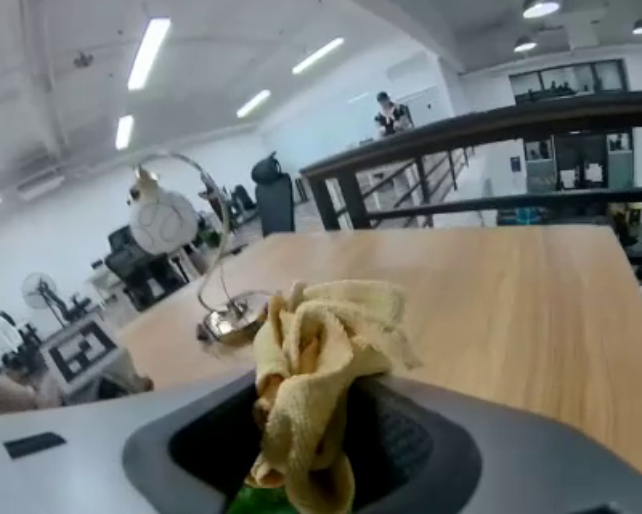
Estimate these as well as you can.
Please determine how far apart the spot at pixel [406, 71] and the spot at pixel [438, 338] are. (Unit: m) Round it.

~5.17 m

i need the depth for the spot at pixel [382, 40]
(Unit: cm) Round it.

~361 cm

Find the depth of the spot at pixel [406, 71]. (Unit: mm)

~3757 mm

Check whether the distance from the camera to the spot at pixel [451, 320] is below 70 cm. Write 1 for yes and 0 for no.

1

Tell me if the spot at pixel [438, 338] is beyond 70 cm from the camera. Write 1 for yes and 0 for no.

0

